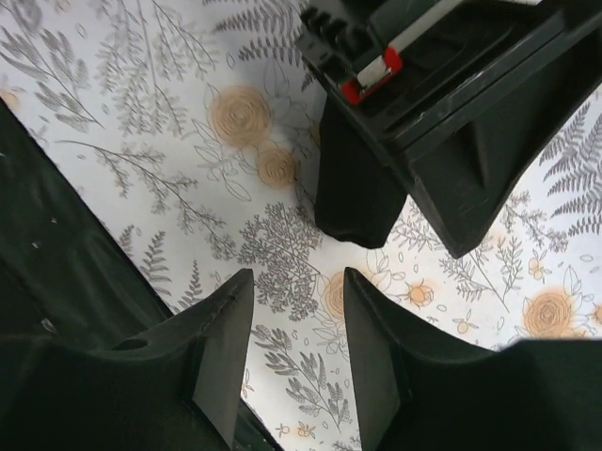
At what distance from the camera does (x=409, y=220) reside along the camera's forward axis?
0.272 meters

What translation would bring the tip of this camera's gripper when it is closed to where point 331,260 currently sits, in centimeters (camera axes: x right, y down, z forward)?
(2.3, 0.3, 11.7)

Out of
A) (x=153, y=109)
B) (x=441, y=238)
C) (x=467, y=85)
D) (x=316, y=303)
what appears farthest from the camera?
(x=316, y=303)

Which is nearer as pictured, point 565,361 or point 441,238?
point 565,361

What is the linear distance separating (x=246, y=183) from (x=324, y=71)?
134 millimetres

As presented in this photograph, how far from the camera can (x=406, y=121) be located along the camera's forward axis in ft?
0.311

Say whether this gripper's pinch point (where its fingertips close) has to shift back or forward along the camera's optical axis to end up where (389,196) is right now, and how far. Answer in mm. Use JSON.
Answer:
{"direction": "forward", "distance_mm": 63}

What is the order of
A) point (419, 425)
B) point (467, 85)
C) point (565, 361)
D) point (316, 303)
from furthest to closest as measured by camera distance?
point (316, 303)
point (467, 85)
point (419, 425)
point (565, 361)

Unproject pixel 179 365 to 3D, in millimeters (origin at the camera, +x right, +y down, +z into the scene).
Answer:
(-21, 23, 62)

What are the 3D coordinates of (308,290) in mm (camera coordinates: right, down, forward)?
(5, 44, 266)

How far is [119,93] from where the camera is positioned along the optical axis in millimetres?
230

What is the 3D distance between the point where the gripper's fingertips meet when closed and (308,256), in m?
0.114

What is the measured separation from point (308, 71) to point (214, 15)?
6.9 centimetres

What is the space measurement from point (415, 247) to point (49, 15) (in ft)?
0.920

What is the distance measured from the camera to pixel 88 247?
239 mm

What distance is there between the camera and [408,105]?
0.321 ft

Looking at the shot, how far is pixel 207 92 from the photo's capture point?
23.8cm

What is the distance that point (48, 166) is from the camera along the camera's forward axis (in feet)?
0.755

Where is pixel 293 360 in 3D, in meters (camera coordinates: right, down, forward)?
(-0.006, 0.096, 0.271)

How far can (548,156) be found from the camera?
0.284 m

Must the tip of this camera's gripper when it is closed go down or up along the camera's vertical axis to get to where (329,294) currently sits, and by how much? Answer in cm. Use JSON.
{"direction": "down", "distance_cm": 2.8}

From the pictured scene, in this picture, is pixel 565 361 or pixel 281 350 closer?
pixel 565 361

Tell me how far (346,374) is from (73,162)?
0.785ft

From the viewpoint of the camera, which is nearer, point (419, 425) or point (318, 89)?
point (419, 425)

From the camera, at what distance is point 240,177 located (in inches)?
9.78

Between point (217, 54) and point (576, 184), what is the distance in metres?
0.288

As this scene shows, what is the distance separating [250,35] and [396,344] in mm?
228
